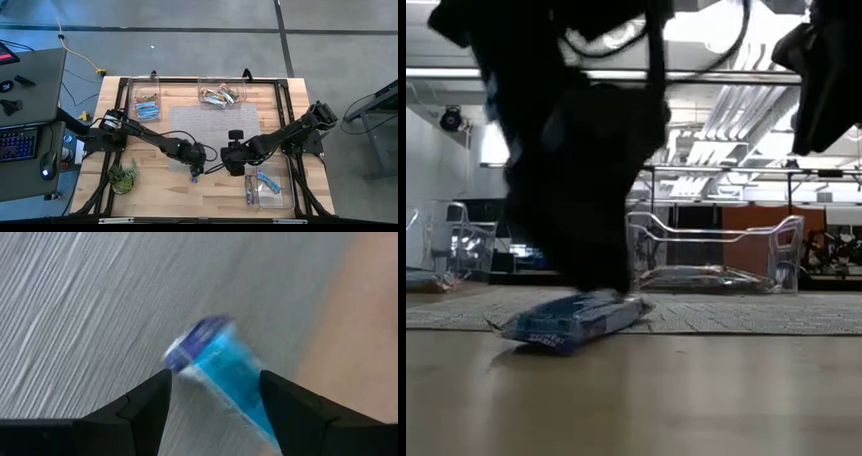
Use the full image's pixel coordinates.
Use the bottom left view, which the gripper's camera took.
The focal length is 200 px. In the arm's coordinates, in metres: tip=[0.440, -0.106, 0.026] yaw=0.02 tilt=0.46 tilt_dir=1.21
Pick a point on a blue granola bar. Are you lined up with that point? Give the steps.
Blue granola bar: at (220, 372)
Where the gripper would land: (218, 380)
Error right in the image ~ 0.002 m
Error up in the image ~ 0.004 m
Image right, in the arm's axes = (cos(yaw), sin(yaw)) = (cos(0.02), sin(0.02)) = (1.000, 0.020)
Image up, in the arm's axes = (-sin(yaw), cos(yaw)) = (-0.020, 1.000)
Move = error right * image right + error up * image up = 0.002 * (1.000, 0.020) + 0.004 * (-0.020, 1.000) = (0.002, 0.004) m
Target = tip + move = (0.440, -0.106) + (0.002, 0.004) = (0.442, -0.102) m
Distance to move = sqrt(0.002**2 + 0.004**2) = 0.004 m
Lined up (within 0.02 m)? 0.004 < 0.02, so yes
